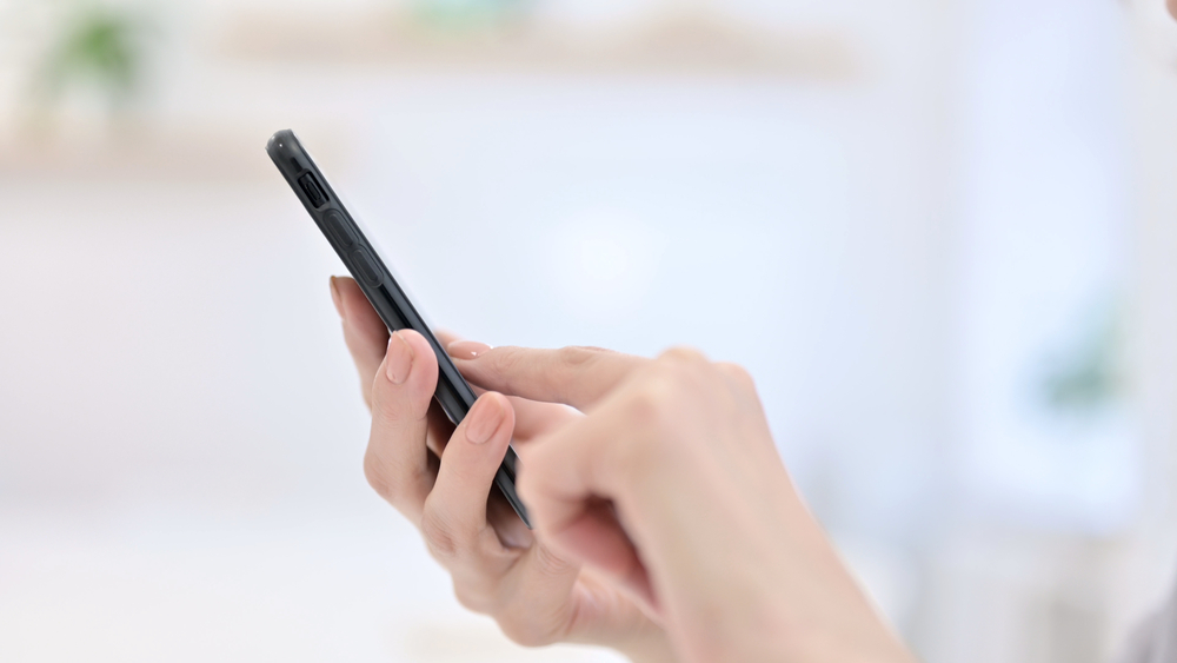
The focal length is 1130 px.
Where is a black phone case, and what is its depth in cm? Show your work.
Position in the image: (379, 285)
Edges: (277, 133), (527, 525)
Apparent size = √((527 − 277)² + (525 − 133)²) = 465 px
Real size ≈ 14.3 cm
Distance from the camera = focal length × real size / apparent size = 1130 × 14.3 / 465 = 34.8 cm
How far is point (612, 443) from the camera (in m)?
0.236
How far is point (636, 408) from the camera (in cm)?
23.5
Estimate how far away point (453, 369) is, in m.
0.354
